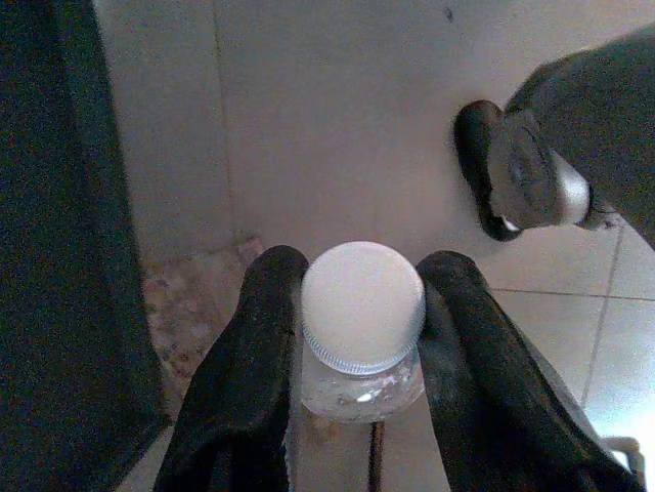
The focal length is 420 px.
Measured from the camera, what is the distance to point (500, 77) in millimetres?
558

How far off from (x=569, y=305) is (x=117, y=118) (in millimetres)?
764

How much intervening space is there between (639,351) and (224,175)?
694 mm

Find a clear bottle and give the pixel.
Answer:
(362,309)

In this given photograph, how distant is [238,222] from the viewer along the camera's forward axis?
0.685m

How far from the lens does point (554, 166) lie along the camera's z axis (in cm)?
25.3

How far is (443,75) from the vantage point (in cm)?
57.0

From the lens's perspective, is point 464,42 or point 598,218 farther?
point 464,42

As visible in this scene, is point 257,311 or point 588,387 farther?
point 588,387

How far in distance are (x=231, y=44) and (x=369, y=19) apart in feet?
0.667

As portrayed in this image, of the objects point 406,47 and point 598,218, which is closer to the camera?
point 598,218

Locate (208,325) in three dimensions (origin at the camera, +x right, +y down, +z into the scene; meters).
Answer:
(-0.216, 0.142, 0.735)

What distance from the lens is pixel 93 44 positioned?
2.056 feet

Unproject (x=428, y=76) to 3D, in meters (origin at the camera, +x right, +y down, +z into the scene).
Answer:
(0.134, -0.232, 0.574)

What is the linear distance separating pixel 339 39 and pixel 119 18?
1.108ft

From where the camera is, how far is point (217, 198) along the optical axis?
2.230ft

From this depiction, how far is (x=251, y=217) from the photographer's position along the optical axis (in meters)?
0.679

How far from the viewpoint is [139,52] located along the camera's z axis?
0.633 m
